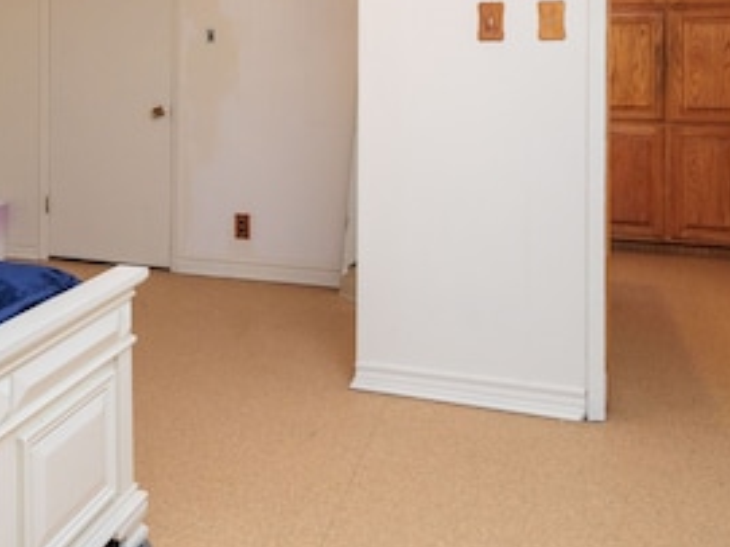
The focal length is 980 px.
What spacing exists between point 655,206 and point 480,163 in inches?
124

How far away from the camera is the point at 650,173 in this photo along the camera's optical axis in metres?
6.22

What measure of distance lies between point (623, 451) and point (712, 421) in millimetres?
444

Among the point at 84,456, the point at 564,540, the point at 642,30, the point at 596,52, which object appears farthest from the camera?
the point at 642,30

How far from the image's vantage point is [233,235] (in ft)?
17.3

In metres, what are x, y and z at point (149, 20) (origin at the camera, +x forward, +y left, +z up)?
(5.22, 1.19, 1.40)

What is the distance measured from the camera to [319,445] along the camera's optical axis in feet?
10.0

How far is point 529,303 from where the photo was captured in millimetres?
3420

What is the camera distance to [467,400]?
351cm

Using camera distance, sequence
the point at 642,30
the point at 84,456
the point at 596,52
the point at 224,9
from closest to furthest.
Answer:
the point at 84,456 → the point at 596,52 → the point at 224,9 → the point at 642,30

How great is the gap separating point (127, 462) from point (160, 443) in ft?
2.40

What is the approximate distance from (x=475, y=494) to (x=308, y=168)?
2.67m

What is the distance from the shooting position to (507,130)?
11.0ft

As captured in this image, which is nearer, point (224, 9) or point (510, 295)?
point (510, 295)

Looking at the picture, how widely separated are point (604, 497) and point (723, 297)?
266 centimetres

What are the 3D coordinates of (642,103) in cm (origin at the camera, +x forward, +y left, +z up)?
(615, -167, 105)

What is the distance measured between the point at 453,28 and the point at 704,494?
5.35 ft

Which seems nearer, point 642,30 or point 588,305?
point 588,305

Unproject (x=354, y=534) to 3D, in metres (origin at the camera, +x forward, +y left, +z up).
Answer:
(2.50, 0.04, -0.64)

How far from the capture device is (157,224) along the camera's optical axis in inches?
213

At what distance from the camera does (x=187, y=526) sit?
248cm

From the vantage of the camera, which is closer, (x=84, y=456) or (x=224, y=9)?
(x=84, y=456)

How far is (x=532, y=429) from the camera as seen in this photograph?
3292 millimetres
